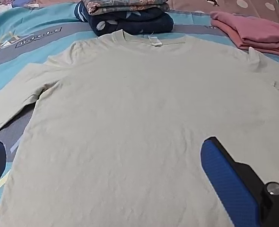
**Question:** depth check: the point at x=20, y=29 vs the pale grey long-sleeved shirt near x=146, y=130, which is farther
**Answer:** The point at x=20, y=29

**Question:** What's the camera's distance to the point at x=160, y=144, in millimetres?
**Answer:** 304 millimetres

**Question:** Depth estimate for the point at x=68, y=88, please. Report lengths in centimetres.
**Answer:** 37.9 centimetres

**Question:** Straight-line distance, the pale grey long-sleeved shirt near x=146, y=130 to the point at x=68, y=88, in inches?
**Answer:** 6.0 inches

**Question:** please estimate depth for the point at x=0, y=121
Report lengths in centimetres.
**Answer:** 35.2 centimetres

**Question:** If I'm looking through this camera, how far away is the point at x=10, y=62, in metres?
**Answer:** 0.589 metres

